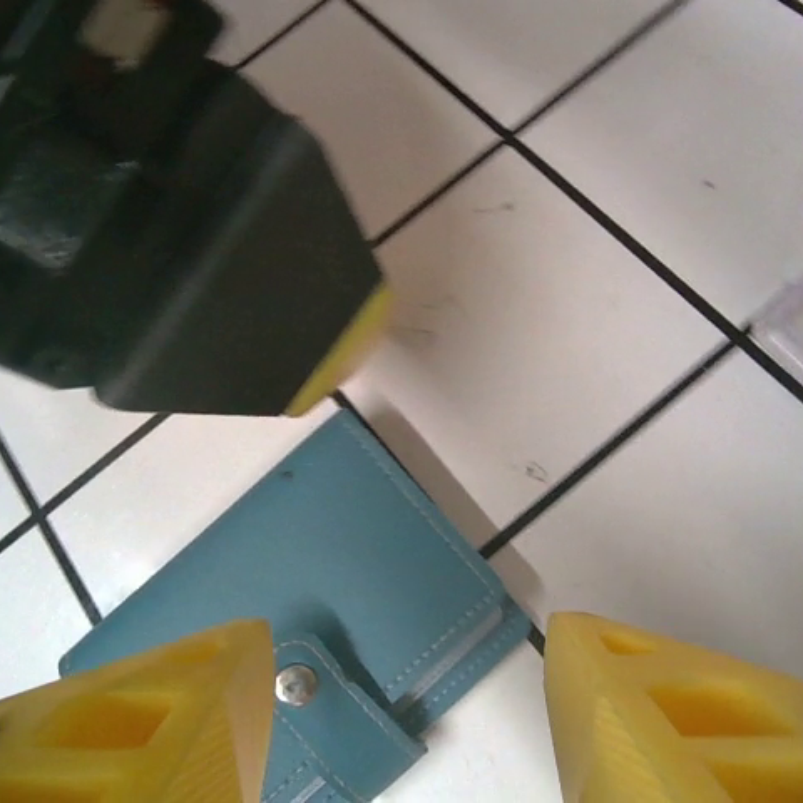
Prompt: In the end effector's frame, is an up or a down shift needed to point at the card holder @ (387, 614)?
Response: Down.

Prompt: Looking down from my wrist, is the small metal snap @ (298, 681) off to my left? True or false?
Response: true

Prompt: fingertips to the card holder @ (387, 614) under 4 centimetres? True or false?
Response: false

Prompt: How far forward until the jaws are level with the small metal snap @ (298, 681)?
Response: 4.7 centimetres.

